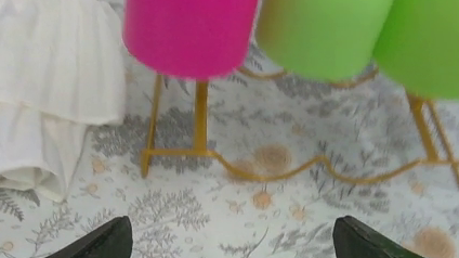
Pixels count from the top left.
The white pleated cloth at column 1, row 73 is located 363 mm from the end effector's fingertips.
